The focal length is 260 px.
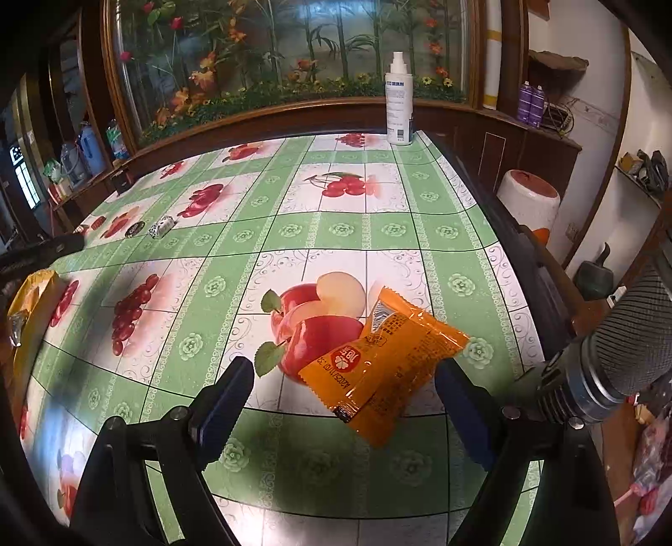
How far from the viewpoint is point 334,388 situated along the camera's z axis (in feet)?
0.412

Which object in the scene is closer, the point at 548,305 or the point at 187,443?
the point at 187,443

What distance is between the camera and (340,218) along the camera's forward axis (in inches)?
9.89

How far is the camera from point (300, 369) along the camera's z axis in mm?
151

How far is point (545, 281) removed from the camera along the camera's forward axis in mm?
172

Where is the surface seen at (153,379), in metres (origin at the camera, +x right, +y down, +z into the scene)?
(-0.140, 0.066, 0.146)

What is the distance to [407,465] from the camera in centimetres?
10.9

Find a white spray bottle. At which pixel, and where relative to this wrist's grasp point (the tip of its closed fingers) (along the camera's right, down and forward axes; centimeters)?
[399,100], offset (9.1, -34.3, 20.2)

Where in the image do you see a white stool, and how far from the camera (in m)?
[531,201], 0.747 m

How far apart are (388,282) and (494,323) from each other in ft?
0.282

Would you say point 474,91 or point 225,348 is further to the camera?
point 474,91

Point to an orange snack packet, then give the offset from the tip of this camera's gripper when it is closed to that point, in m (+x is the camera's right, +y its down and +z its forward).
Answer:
(387, 365), offset (0.021, 0.002, -0.002)

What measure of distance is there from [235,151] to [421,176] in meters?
0.372

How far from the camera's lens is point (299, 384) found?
0.473ft

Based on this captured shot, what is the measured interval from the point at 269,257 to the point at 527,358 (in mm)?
219

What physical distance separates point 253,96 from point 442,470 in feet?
4.476

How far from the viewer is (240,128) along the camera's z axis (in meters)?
0.955

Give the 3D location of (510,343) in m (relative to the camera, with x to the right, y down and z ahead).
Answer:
(0.116, 0.037, 0.149)

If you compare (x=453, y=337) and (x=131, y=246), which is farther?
(x=131, y=246)

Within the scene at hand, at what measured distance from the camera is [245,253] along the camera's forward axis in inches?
8.93
